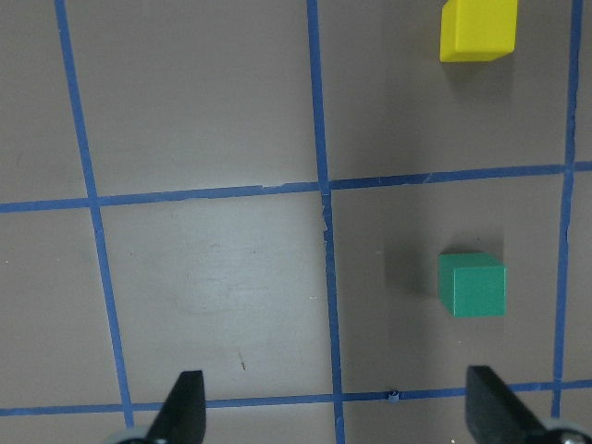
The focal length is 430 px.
Query: how much do we shift the wrist sideways to center the fingers on the yellow cube
Result: Right: 13.5cm.
Query: fingertips to the yellow cube, forward component along the gripper's axis only?
Result: 22.0cm.
